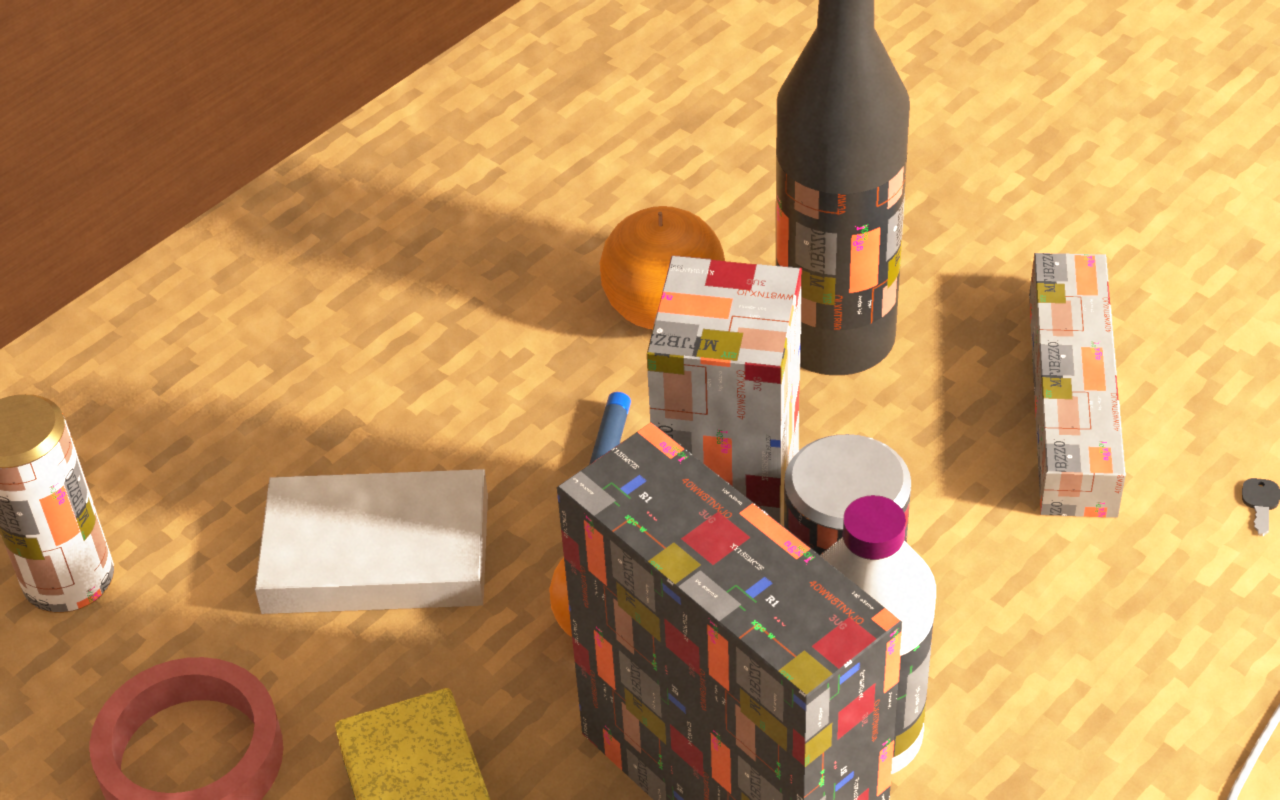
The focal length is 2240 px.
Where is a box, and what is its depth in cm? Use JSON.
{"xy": [1075, 387], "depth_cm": 131.7}
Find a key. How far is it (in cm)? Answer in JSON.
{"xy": [1261, 501], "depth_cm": 129.8}
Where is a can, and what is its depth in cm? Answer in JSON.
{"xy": [48, 509], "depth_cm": 121.5}
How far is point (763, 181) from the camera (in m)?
1.511
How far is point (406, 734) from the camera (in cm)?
117.1
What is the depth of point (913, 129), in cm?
154.1
